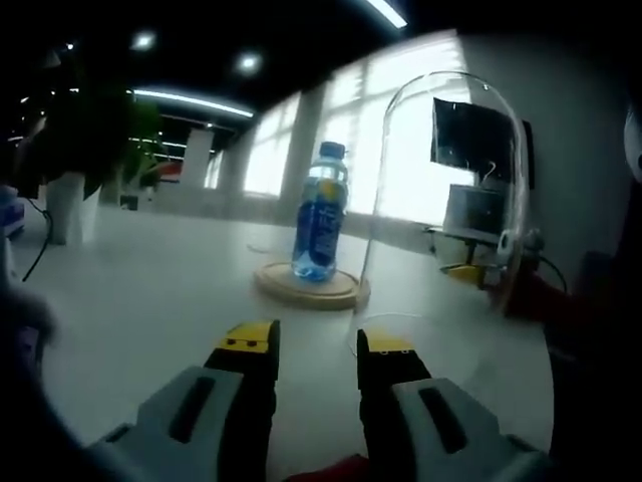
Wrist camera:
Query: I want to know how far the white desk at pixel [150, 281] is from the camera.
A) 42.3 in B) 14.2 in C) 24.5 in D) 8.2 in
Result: D
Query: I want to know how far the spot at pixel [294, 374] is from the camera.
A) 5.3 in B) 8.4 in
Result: A
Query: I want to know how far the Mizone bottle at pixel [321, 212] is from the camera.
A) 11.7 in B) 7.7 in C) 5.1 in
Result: A
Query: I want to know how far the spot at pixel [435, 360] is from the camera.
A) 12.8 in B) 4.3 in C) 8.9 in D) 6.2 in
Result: D
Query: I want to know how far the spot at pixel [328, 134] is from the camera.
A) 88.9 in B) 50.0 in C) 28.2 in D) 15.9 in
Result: A
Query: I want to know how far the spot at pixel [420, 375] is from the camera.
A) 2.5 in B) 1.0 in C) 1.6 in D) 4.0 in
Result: A
